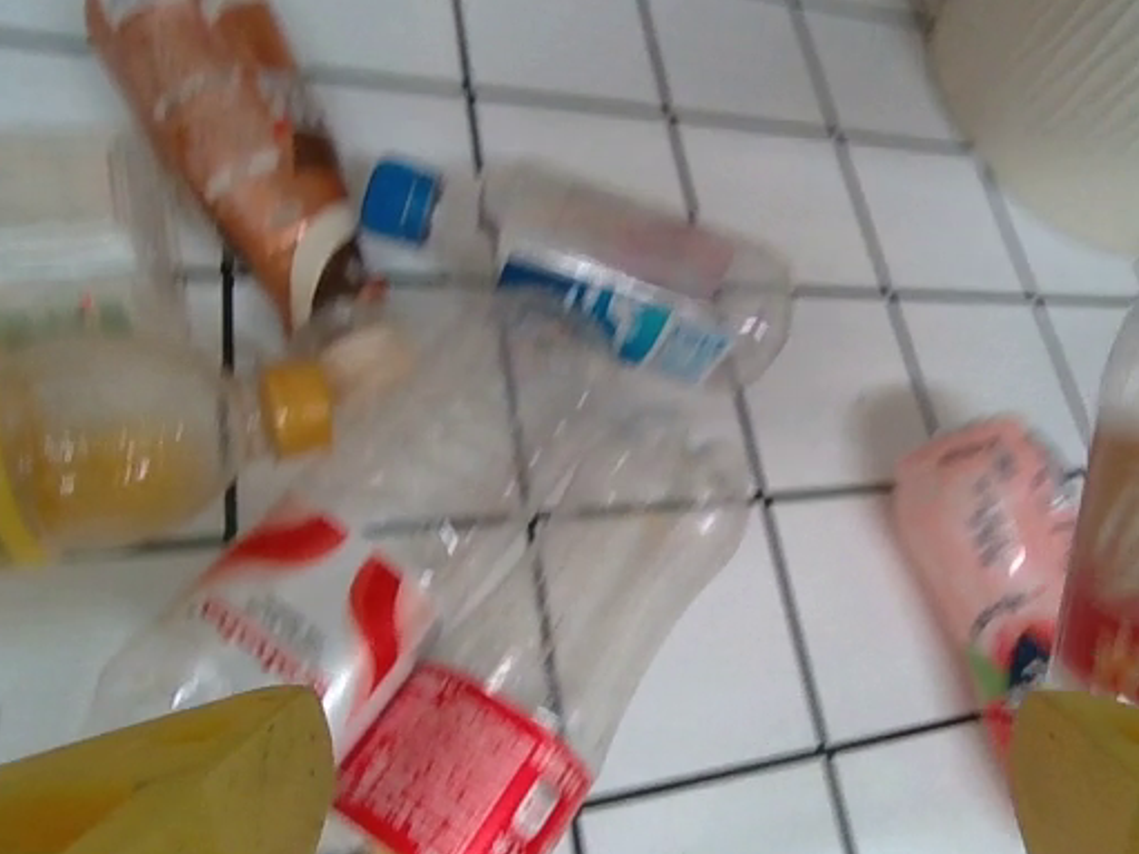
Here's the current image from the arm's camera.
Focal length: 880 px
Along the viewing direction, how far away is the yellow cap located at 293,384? 10.5 in
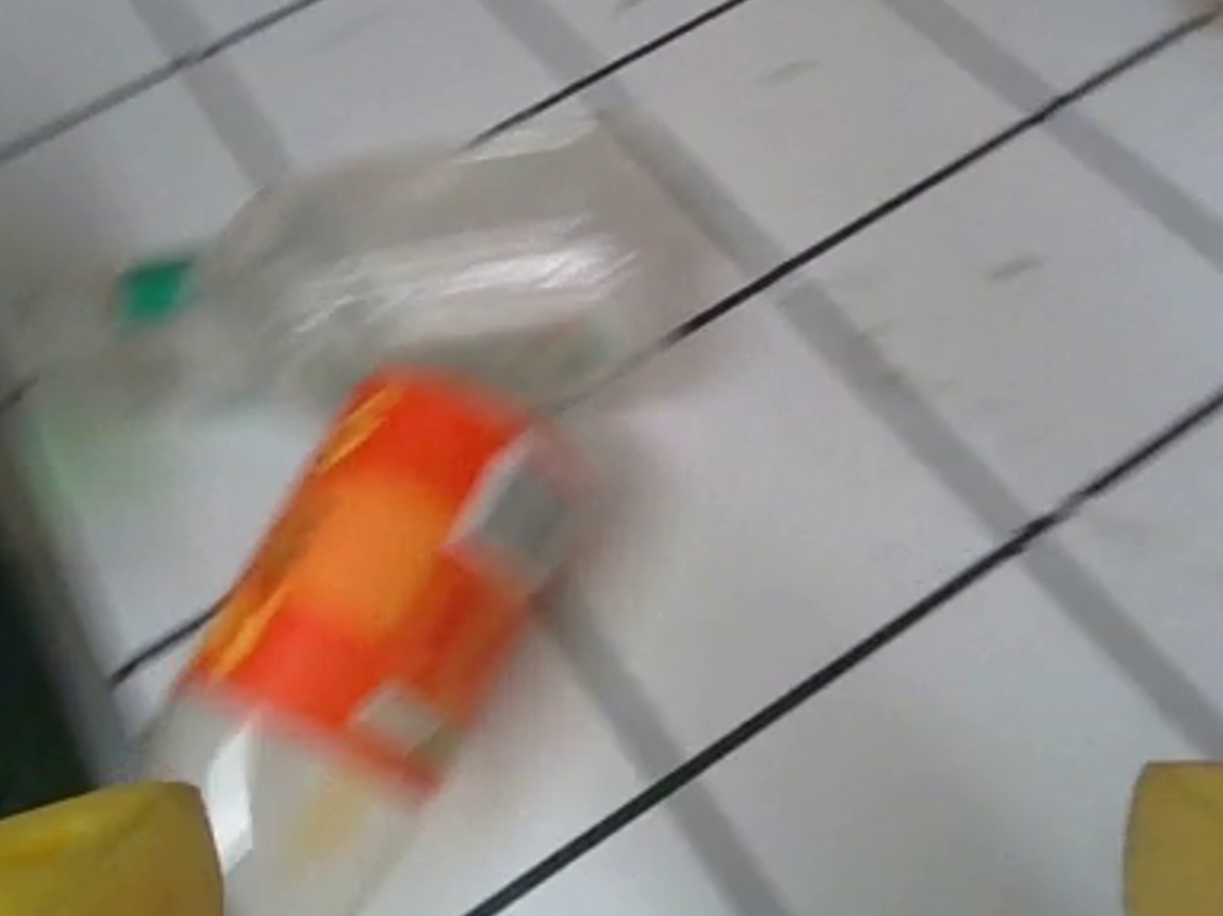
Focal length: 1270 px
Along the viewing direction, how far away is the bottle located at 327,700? 9.5 in
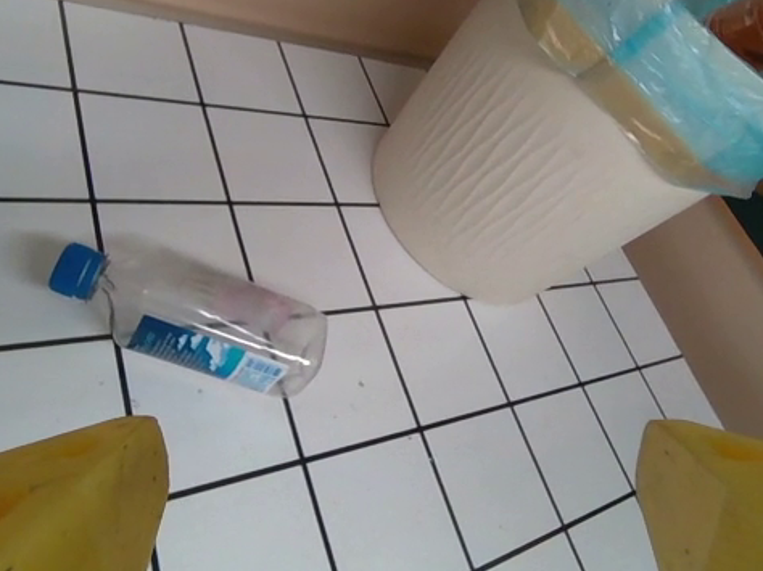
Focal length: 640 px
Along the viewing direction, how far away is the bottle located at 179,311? 15.2 in
